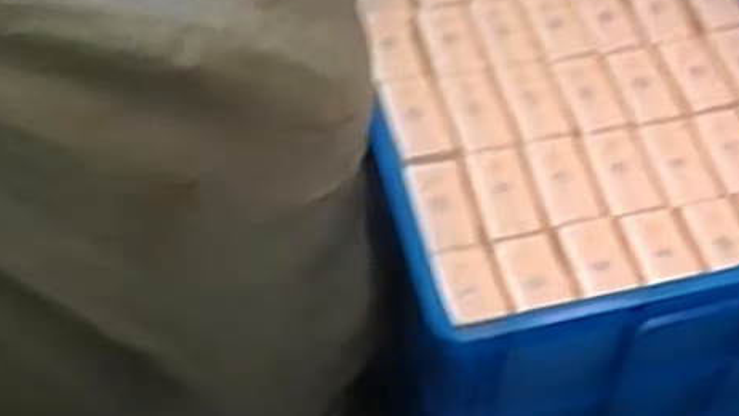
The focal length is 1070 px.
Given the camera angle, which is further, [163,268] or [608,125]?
[608,125]

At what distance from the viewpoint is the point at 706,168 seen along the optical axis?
1.151 metres

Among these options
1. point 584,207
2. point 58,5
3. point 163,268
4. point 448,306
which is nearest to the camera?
point 58,5

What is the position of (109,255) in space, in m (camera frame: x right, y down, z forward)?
(-0.192, 0.035, 0.826)

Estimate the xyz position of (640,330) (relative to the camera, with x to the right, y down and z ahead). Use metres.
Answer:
(0.269, 0.122, 1.034)

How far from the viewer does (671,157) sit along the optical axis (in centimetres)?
116.5

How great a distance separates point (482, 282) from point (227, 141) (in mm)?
303

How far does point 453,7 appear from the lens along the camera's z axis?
1.315 metres

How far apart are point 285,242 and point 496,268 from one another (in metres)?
0.218

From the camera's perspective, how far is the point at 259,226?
0.945 m

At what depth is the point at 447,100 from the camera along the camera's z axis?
121.9 cm

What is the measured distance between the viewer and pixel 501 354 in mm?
998

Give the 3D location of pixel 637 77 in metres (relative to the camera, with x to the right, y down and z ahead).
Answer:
(0.318, -0.155, 1.241)

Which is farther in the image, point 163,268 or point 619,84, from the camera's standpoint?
point 619,84

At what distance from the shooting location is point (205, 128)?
0.846 meters

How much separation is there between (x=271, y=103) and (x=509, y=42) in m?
0.483

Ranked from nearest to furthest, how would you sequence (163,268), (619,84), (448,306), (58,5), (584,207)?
(58,5) < (163,268) < (448,306) < (584,207) < (619,84)

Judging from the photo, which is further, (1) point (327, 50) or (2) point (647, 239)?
(2) point (647, 239)

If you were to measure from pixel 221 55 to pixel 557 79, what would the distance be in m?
0.530

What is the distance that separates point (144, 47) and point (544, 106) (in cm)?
57.0

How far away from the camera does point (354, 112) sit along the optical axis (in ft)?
3.318

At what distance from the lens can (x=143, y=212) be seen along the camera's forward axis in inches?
32.66

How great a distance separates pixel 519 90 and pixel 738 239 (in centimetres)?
31.1
